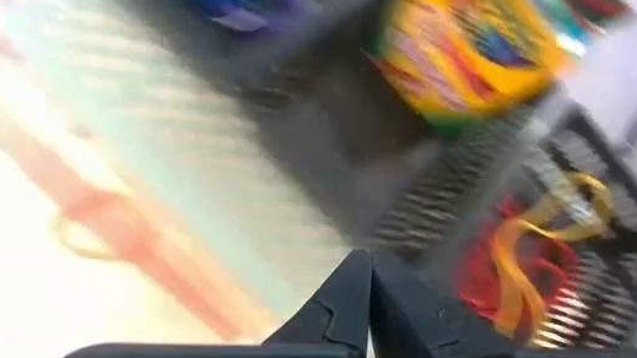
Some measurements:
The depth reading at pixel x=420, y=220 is 0.201 m.
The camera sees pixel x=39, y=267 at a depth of 0.293 m.
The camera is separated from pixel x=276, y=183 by 0.365 m.
